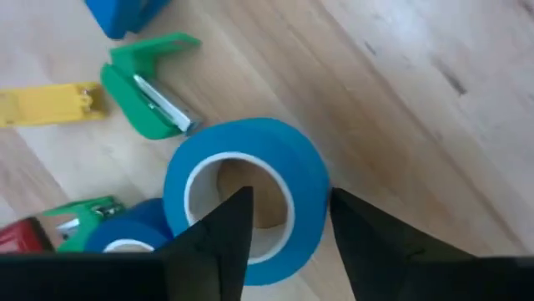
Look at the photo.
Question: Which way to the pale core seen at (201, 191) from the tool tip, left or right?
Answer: Should be left.

